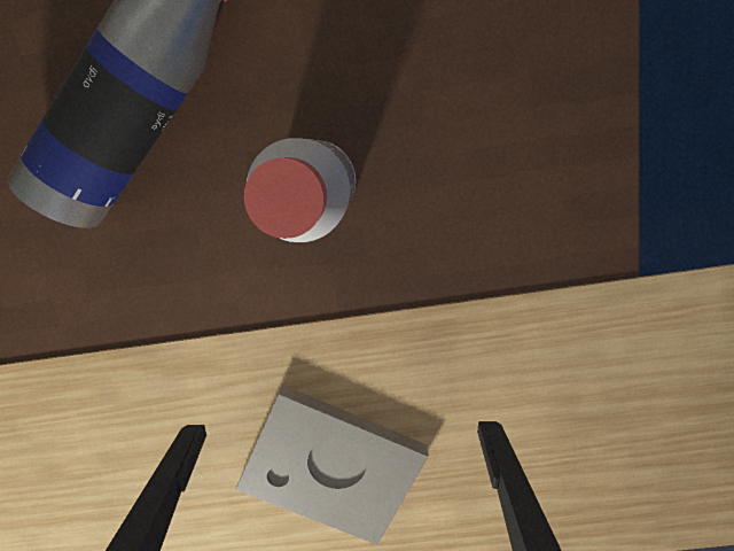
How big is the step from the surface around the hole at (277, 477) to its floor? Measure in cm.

0.4

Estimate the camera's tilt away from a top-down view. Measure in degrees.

15

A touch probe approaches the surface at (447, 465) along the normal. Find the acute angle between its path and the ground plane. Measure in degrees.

90

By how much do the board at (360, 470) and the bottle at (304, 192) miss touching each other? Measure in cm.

11.0

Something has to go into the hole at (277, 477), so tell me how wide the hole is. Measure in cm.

1.5

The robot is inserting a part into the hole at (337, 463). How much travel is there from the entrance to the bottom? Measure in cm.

0.3

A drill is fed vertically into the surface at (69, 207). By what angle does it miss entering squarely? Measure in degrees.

40

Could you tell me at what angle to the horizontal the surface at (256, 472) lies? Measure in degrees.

0

